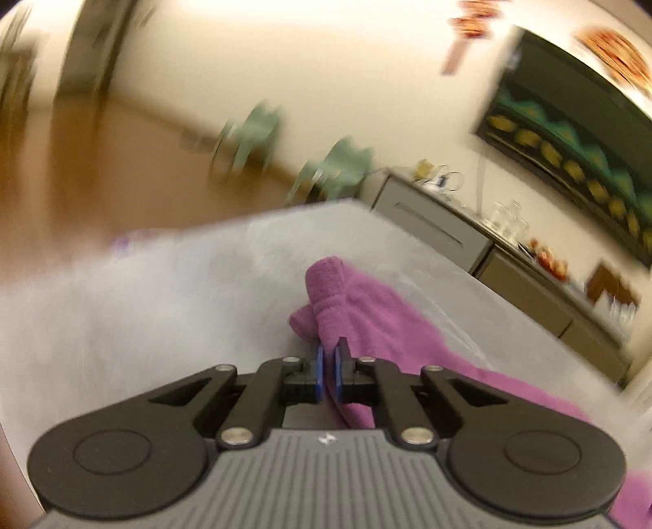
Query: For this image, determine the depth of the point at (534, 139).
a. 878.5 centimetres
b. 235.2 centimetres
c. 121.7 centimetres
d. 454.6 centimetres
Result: c
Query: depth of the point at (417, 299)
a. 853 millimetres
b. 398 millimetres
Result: b
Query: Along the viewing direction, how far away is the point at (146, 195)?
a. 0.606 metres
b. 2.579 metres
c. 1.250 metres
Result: c
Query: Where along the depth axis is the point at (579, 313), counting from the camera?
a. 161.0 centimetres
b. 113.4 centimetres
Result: b
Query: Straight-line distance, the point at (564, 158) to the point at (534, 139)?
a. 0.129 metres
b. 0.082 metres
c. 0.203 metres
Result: c
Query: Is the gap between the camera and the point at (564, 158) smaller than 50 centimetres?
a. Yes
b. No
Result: b
